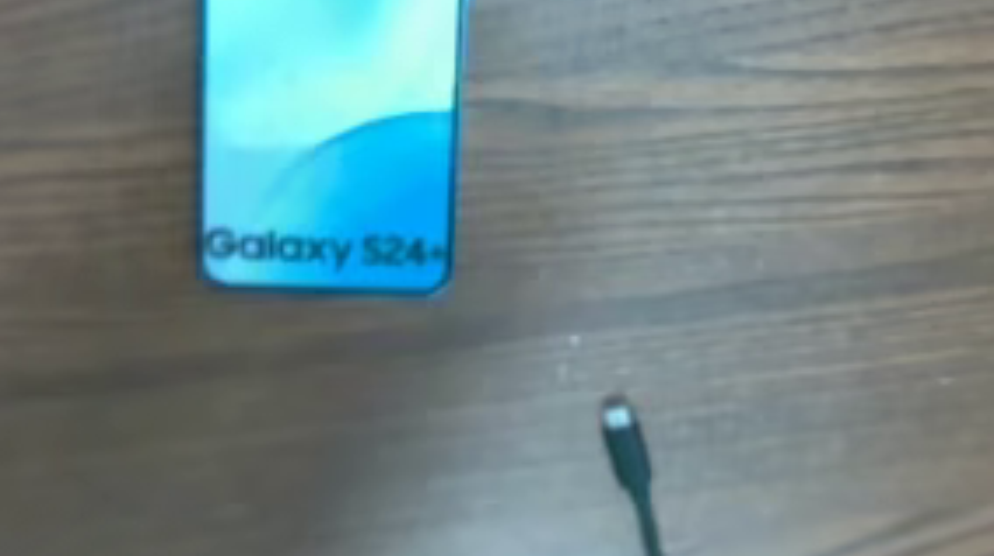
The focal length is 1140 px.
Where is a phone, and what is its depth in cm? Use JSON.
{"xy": [337, 8], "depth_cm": 32.7}
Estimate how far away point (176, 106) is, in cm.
33.3
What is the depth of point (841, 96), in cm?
36.6
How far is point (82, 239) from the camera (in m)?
0.336
